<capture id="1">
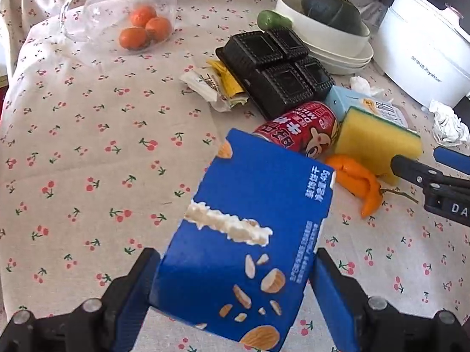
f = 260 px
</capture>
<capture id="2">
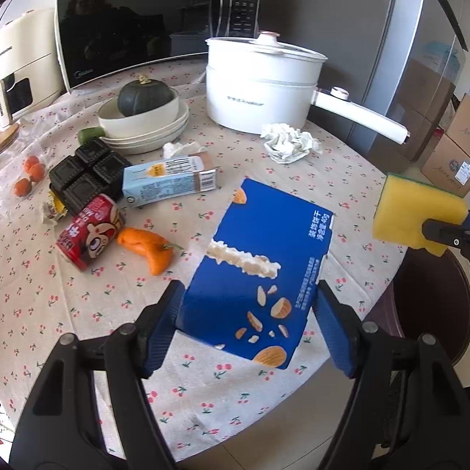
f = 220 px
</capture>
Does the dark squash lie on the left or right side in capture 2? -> left
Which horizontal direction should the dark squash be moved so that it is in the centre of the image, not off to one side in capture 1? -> left
